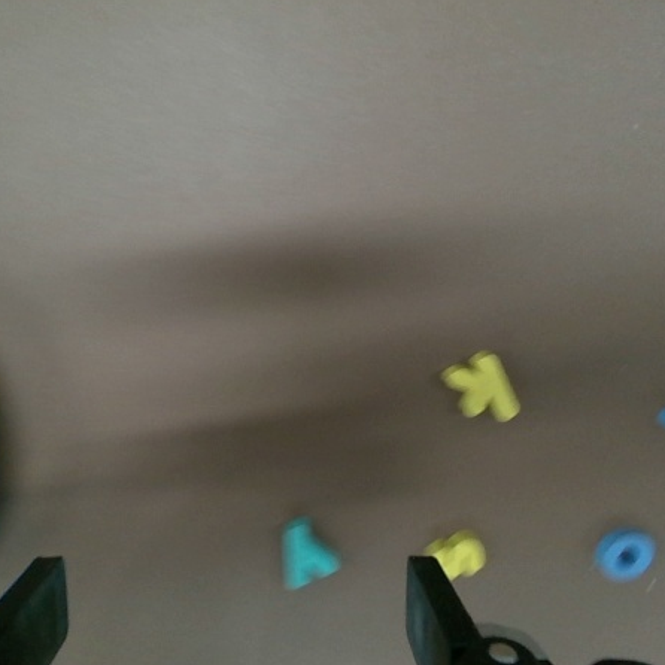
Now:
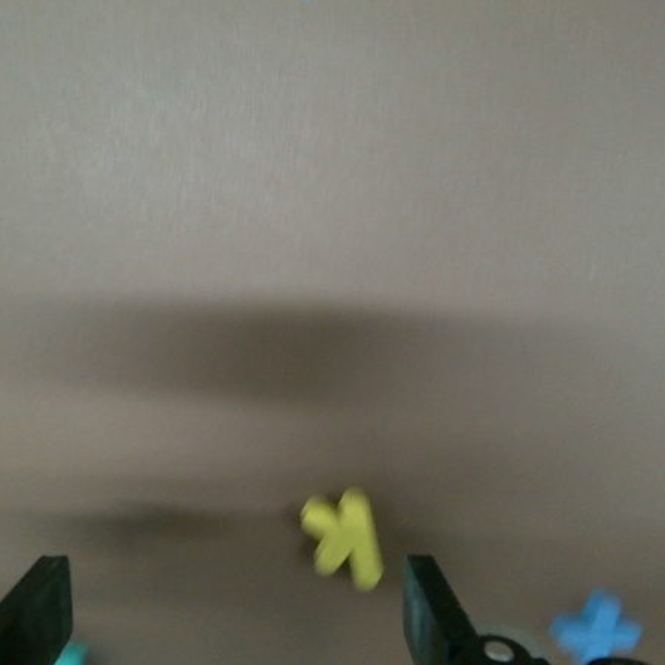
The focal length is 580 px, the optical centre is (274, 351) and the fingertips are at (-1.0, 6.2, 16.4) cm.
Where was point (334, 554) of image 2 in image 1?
[477, 402]
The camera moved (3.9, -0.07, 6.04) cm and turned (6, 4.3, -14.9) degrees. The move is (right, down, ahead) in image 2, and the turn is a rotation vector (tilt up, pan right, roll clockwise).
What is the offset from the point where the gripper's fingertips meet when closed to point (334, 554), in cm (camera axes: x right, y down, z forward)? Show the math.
Same point in image 1: (477, 402)
Lens distortion: small
Corrected for the turn = (477, 402) rotated by (-6, -4.3, 14.9) degrees = (406, 507)
Disparity in x = 406 - 334 = 72 px
Pixels from centre = 406 - 274 = 132 px
Depth = (focal length * move right - pixels from centre * move ahead) / disparity = (580 * 3.9 - 132 * 6.04) / 72 = (2262 - 797.28) / 72 = 1464.72 / 72 = 20.3 cm
Right of the camera = (x - centre x) * depth / focal length = (334 - 274) * 20.3 / 580 = 2.1 cm
Down from the camera = (y - centre y) * depth / focal length = (554 - 351) * 20.3 / 580 = 7.1 cm
Offset = (right, down, depth) - fingertips = (2.1, 7.1, 20.3) - (-1.0, 6.2, 16.4) = (3.1, 0.9, 3.9) cm
Would closing now pinch that exact spot? no
